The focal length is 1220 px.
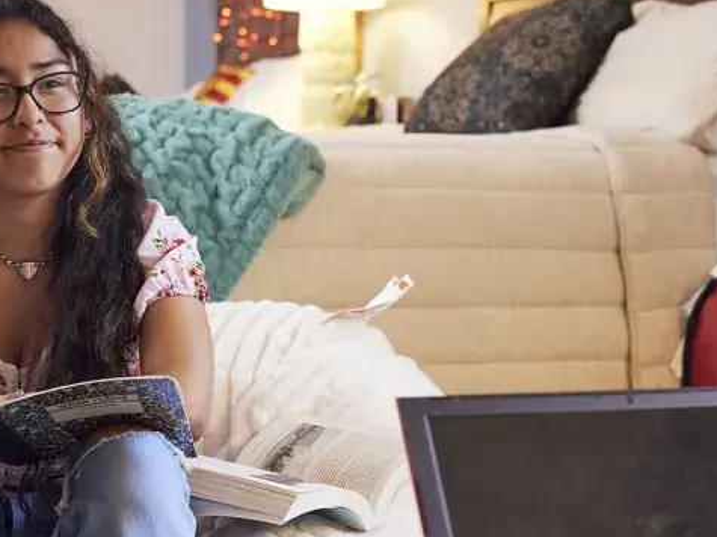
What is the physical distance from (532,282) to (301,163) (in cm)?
49

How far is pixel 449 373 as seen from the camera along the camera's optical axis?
221 cm

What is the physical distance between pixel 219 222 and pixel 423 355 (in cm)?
45

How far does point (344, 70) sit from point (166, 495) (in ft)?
9.04

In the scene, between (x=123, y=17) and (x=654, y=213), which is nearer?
(x=654, y=213)

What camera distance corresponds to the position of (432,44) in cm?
366

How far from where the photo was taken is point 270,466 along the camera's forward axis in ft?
4.96

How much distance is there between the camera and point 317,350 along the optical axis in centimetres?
171

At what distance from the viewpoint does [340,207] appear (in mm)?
2129

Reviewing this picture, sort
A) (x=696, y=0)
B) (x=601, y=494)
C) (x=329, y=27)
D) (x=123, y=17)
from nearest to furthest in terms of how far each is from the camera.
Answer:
(x=601, y=494) → (x=696, y=0) → (x=329, y=27) → (x=123, y=17)

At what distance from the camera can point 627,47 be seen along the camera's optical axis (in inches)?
99.4

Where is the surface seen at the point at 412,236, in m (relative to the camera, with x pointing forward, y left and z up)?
(2.16, -0.10, 0.06)

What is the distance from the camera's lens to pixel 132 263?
1373mm

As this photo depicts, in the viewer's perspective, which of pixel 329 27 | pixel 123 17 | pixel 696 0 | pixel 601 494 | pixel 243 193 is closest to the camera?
pixel 601 494

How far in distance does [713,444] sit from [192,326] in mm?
640

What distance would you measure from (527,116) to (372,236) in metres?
0.60

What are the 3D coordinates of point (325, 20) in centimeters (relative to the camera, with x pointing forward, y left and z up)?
(377, 10, 77)

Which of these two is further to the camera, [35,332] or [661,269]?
[661,269]

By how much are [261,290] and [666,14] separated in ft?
3.51

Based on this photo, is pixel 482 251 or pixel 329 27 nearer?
pixel 482 251

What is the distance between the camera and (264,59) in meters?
4.58

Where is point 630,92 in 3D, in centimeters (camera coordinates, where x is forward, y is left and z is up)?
(243, -54, 35)

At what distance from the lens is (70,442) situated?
119 centimetres
